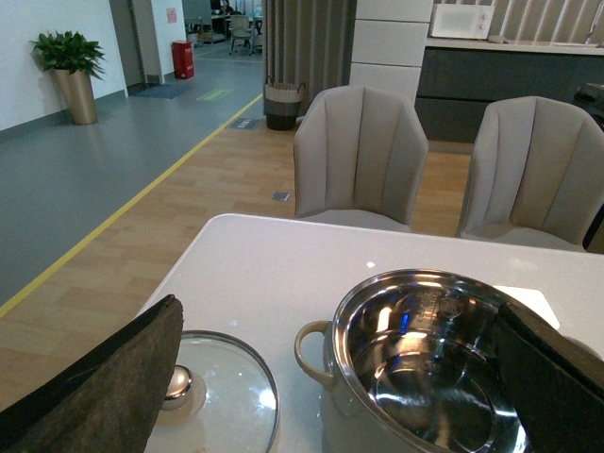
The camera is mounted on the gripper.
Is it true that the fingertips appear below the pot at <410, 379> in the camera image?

no

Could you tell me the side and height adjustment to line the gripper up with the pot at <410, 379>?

right 12.2cm; down 31.0cm

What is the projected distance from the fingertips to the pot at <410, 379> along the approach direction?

approximately 22.3cm

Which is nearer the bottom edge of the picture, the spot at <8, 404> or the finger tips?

the spot at <8, 404>

